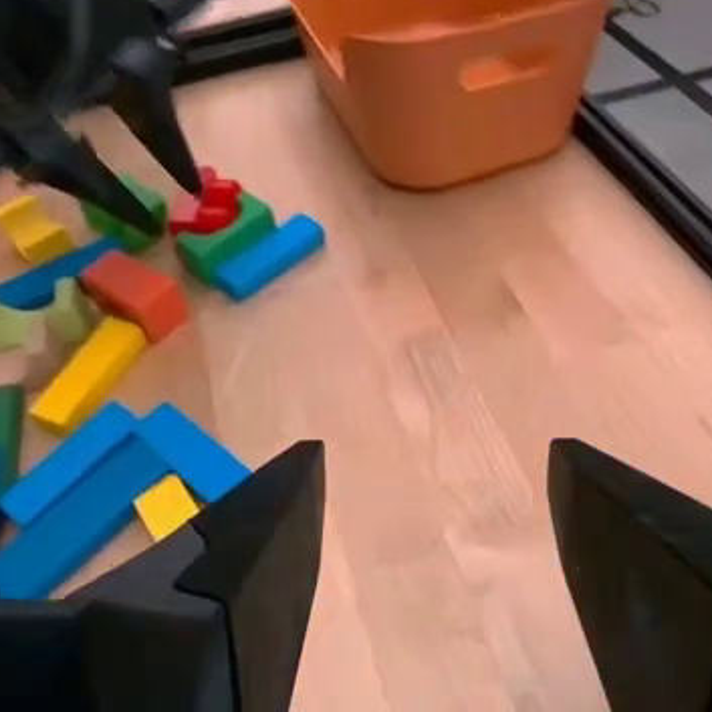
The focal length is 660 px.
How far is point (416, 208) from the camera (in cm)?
45.7
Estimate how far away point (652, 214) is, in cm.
42.5
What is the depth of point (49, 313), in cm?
39.0
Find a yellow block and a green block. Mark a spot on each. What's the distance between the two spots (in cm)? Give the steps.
Yellow block: pixel (81, 386), depth ≈ 36.5 cm
Green block: pixel (206, 249), depth ≈ 40.6 cm
Gap in the image plane ≈ 10.2 cm
Depth gap = 40.6 − 36.5 = 4.1 cm
Distance = √(gap in the image plane² + depth gap²) = √(10.2² + 4.1²) = 11.0 cm
